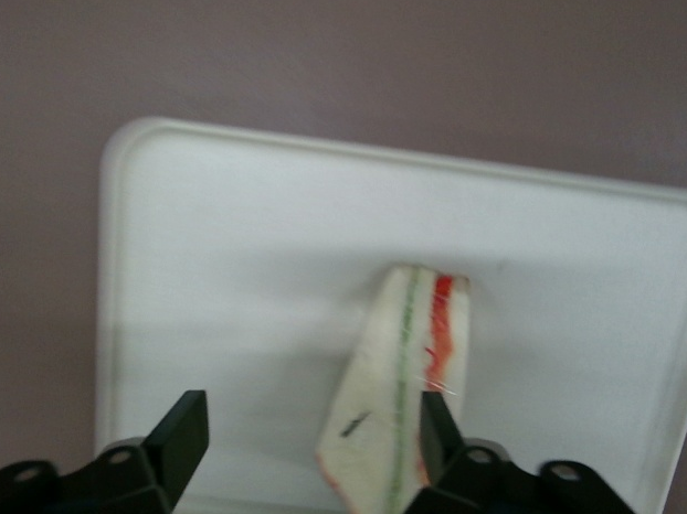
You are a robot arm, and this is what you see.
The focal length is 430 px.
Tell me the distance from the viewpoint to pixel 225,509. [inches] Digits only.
11.7

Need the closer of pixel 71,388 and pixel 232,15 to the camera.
pixel 232,15

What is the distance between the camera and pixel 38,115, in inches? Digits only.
10.1

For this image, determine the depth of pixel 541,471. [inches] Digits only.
3.9

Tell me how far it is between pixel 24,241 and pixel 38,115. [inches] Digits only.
3.1

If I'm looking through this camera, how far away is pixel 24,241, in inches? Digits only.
10.6

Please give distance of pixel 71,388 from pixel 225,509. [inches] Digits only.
5.3

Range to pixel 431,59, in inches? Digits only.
9.9

